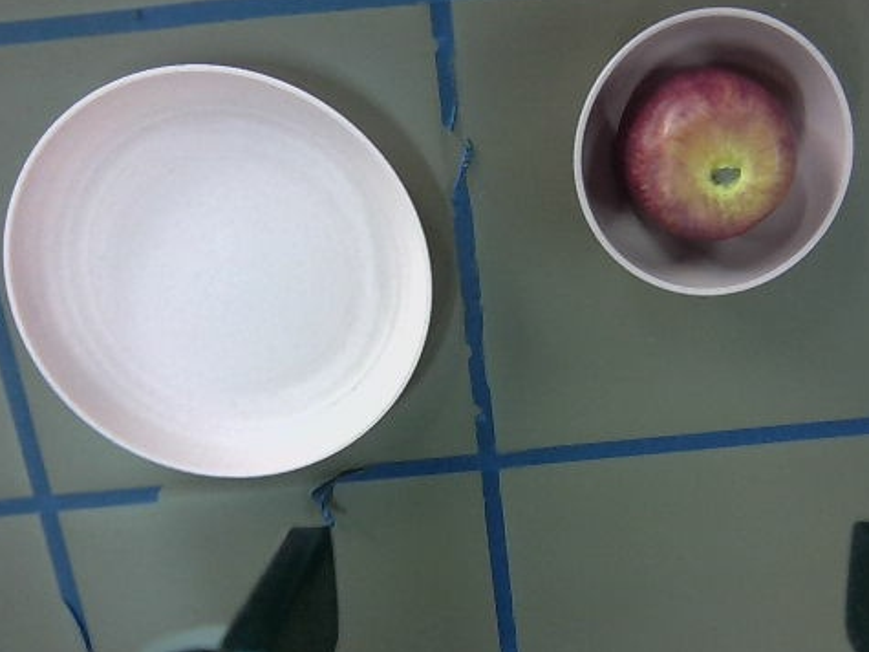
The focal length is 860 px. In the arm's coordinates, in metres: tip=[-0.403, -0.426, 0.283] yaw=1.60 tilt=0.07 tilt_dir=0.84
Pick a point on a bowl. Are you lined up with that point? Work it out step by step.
Bowl: at (745, 39)
Spot straight below the gripper: (533, 274)
Gap right in the image ≈ 0.093 m
Gap up in the image ≈ 0.107 m
Image right, in the arm's axes = (cos(yaw), sin(yaw)) = (cos(1.60), sin(1.60)) = (-0.029, 1.000)
Image up, in the arm's axes = (-sin(yaw), cos(yaw)) = (-1.000, -0.029)
Move = gap right * image right + gap up * image up = 0.093 * (-0.029, 1.000) + 0.107 * (-1.000, -0.029) = (-0.110, 0.090) m
New position = tip + move = (-0.403, -0.426) + (-0.110, 0.090) = (-0.513, -0.336) m
Distance to move = sqrt((-0.110)^2 + 0.090^2) = 0.142 m
Lined up (within 0.02 m)? 0.142 >= 0.02, so no
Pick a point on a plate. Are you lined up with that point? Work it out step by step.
Plate: at (216, 266)
Spot straight below the gripper: (533, 274)
Gap right in the image ≈ -0.156 m
Gap up in the image ≈ 0.010 m
Image right, in the arm's axes = (cos(yaw), sin(yaw)) = (cos(1.60), sin(1.60)) = (-0.029, 1.000)
Image up, in the arm's axes = (-sin(yaw), cos(yaw)) = (-1.000, -0.029)
Move = gap right * image right + gap up * image up = -0.156 * (-0.029, 1.000) + 0.010 * (-1.000, -0.029) = (-0.005, -0.156) m
New position = tip + move = (-0.403, -0.426) + (-0.005, -0.156) = (-0.408, -0.582) m
Distance to move = sqrt((-0.005)^2 + (-0.156)^2) = 0.156 m
Lined up (within 0.02 m)? 0.156 >= 0.02, so no
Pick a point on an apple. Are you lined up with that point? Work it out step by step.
Apple: at (705, 138)
Spot straight below the gripper: (533, 274)
Gap right in the image ≈ 0.069 m
Gap up in the image ≈ 0.067 m
Image right, in the arm's axes = (cos(yaw), sin(yaw)) = (cos(1.60), sin(1.60)) = (-0.029, 1.000)
Image up, in the arm's axes = (-sin(yaw), cos(yaw)) = (-1.000, -0.029)
Move = gap right * image right + gap up * image up = 0.069 * (-0.029, 1.000) + 0.067 * (-1.000, -0.029) = (-0.069, 0.067) m
New position = tip + move = (-0.403, -0.426) + (-0.069, 0.067) = (-0.472, -0.359) m
Distance to move = sqrt((-0.069)^2 + 0.067^2) = 0.096 m
Lined up (within 0.02 m)? 0.096 >= 0.02, so no
